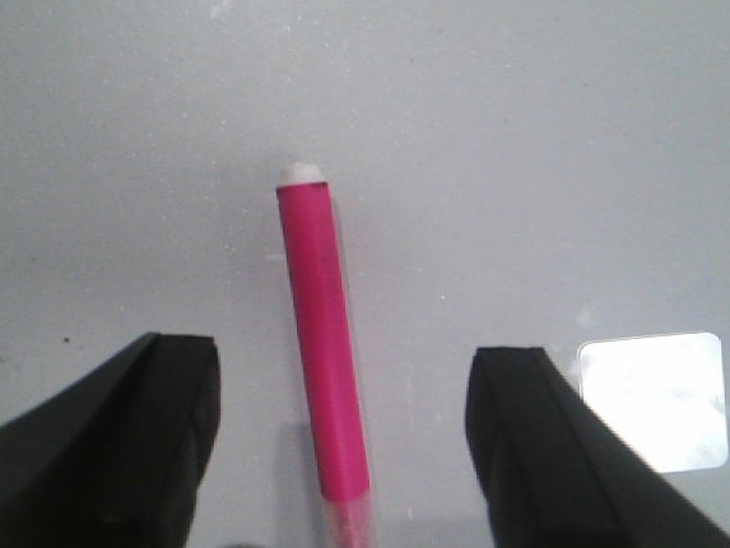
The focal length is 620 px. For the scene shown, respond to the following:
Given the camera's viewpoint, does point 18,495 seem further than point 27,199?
No

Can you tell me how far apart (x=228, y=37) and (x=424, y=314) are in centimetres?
10.5

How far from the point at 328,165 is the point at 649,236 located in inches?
3.97

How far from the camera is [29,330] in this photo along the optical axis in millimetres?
197

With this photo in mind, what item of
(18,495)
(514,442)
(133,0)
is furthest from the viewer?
(133,0)

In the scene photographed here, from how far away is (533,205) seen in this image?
19.4 cm

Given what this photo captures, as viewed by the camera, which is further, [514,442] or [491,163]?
[491,163]

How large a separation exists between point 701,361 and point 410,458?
0.09m

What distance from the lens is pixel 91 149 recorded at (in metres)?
0.19

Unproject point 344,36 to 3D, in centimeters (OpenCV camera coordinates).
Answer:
(-0.6, -7.3, 18.9)

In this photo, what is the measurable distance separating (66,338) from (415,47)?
14.2 centimetres

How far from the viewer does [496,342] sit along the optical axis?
0.20m

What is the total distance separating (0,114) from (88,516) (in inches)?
6.48

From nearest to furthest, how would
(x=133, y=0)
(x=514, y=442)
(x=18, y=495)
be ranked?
(x=18, y=495) → (x=514, y=442) → (x=133, y=0)

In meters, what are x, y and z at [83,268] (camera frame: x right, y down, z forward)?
(-0.089, -0.002, 0.196)

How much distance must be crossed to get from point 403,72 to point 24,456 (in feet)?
0.50

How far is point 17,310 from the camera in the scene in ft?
0.65

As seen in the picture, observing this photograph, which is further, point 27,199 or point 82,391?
point 27,199

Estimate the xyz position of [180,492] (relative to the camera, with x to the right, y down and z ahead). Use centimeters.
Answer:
(-2.4, 2.8, 8.3)

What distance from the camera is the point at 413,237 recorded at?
0.20 metres

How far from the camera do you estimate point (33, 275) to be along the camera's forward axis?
196mm

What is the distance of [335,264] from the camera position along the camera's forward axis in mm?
183

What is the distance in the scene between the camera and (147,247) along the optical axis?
0.639 ft
